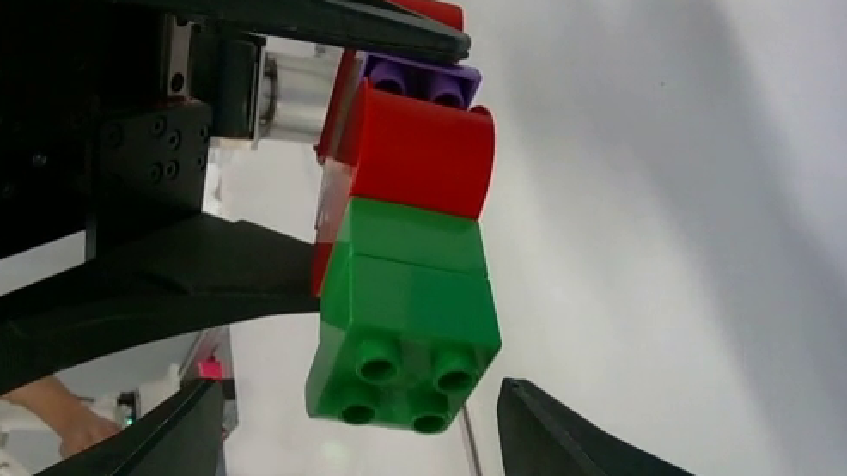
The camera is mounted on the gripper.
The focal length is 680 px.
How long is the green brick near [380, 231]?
1.2 in
